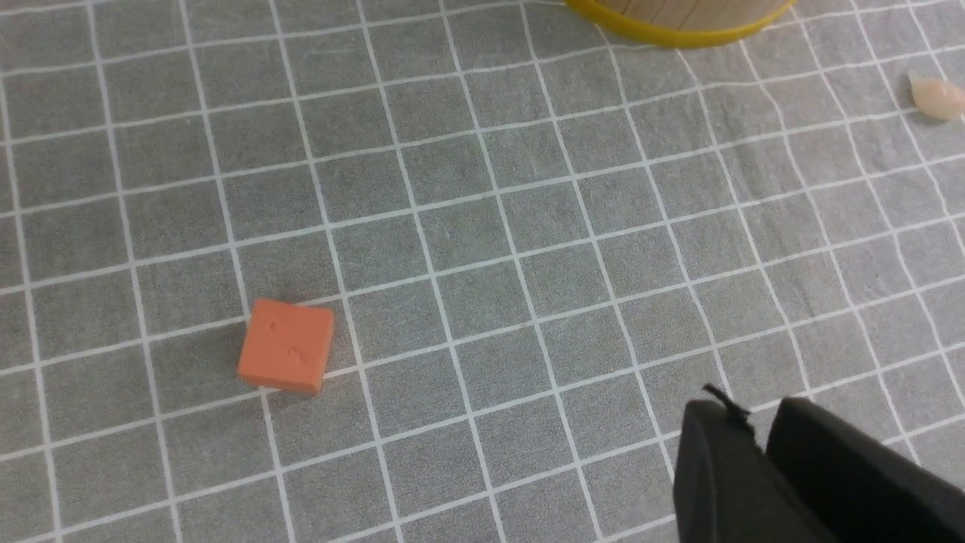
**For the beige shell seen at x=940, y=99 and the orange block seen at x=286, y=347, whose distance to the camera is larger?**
beige shell

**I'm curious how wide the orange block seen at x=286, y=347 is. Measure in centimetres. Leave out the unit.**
3.7

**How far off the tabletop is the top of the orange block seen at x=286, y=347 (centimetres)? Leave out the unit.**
3.4

